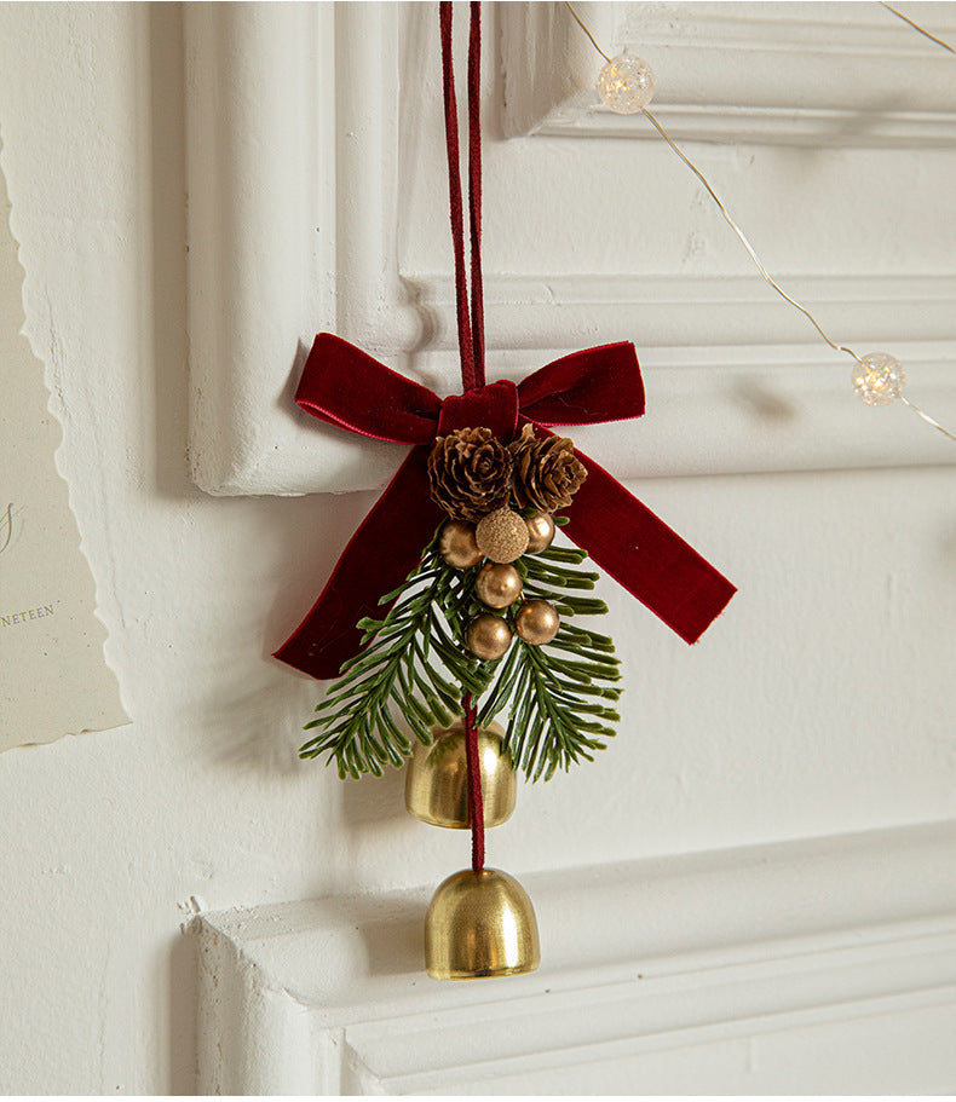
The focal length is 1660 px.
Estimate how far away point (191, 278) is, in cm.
45.9
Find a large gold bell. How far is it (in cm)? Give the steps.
Location: (481, 928)
Edge pixels: (425, 940), (534, 915)
Apparent size = sqrt((534 - 425)^2 + (940 - 915)^2) = 112 px
True size: about 3.1 cm
Distance from the camera = focal length * true size / apparent size = 1660 * 3.1 / 112 = 45.9 cm
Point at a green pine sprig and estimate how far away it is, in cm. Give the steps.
Location: (449, 673)
Edge pixels: (316, 707), (611, 646)
Apparent size = sqrt((611 - 316)^2 + (707 - 646)^2) = 301 px
True size: about 8.4 cm
Distance from the camera = focal length * true size / apparent size = 1660 * 8.4 / 301 = 46.3 cm
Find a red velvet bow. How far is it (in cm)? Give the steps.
Location: (416, 514)
Edge pixels: (297, 402), (732, 587)
Apparent size = sqrt((732 - 297)^2 + (587 - 402)^2) = 473 px
True size: about 13.3 cm
Distance from the camera = focal length * true size / apparent size = 1660 * 13.3 / 473 = 46.7 cm
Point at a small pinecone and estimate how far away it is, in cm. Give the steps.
Location: (470, 473)
Edge pixels: (465, 428), (474, 523)
Apparent size = sqrt((474 - 465)^2 + (523 - 428)^2) = 95 px
True size: about 2.5 cm
Distance from the camera = focal length * true size / apparent size = 1660 * 2.5 / 95 = 43.7 cm
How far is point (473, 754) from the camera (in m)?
0.47
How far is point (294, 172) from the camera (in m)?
0.45
